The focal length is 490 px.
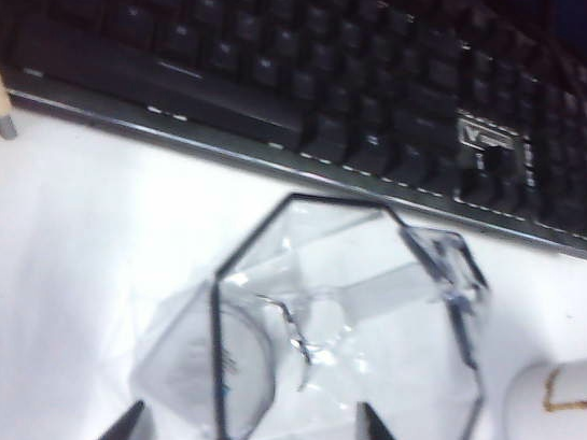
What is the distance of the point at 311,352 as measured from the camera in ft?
0.746

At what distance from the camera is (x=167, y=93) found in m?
0.198

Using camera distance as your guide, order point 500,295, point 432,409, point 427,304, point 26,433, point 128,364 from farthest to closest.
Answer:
point 500,295
point 427,304
point 432,409
point 128,364
point 26,433

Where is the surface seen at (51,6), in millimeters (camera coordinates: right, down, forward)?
(-89, -79, 182)

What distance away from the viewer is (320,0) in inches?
9.64

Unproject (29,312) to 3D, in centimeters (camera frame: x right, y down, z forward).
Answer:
(-9.4, 3.3, 17.7)

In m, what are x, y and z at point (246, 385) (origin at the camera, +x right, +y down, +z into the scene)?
(-0.020, 0.070, 0.207)

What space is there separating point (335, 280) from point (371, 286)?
0.022 meters

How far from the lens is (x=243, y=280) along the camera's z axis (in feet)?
0.729

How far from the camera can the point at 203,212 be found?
0.223 meters

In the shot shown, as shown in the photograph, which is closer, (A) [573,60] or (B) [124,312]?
(B) [124,312]

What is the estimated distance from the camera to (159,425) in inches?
7.32

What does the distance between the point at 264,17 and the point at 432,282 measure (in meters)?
0.169

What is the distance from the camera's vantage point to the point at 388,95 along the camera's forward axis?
0.820 ft

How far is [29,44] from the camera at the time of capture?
0.177 metres

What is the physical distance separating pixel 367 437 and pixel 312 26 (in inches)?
7.93

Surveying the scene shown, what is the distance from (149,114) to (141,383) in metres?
0.107

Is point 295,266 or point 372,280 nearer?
point 295,266

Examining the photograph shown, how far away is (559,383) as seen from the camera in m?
0.256

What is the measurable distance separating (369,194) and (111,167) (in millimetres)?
122

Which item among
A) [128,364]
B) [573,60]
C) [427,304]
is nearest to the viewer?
[128,364]

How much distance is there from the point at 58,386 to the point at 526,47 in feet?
1.068

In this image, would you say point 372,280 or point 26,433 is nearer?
point 26,433
